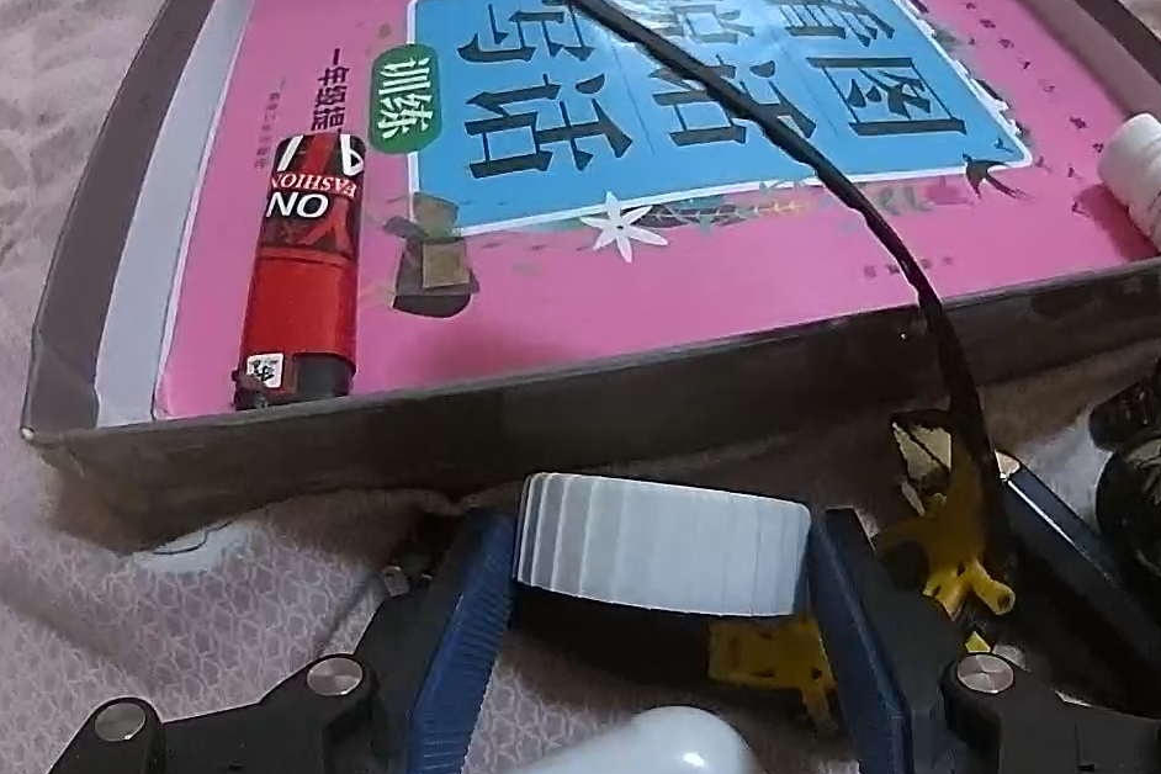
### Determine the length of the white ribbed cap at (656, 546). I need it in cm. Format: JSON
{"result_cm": 4.3}

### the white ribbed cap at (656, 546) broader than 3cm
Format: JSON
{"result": false}

